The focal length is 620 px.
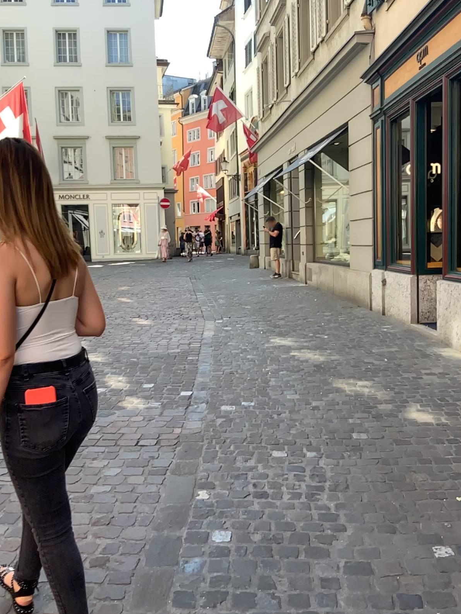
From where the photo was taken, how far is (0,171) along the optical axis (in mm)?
1681

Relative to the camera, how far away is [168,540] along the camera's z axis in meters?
2.63

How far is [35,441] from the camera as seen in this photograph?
1.73 meters

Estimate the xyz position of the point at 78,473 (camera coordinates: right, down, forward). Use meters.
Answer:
(-0.81, 0.89, 3.37)

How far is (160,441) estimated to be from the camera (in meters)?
3.82

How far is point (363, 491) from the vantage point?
305cm

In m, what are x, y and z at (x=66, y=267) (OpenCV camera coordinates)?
(-0.47, -0.12, 1.81)

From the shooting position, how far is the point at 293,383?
197 inches

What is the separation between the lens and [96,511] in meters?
2.91

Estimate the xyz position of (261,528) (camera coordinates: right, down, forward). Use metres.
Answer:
(0.14, 0.96, 2.71)

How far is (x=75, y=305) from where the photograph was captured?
6.20 feet

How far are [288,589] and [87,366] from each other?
1.12 meters

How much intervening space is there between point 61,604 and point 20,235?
1091 millimetres

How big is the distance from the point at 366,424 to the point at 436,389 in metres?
0.96

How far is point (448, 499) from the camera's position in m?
2.91

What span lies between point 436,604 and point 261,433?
1.85m
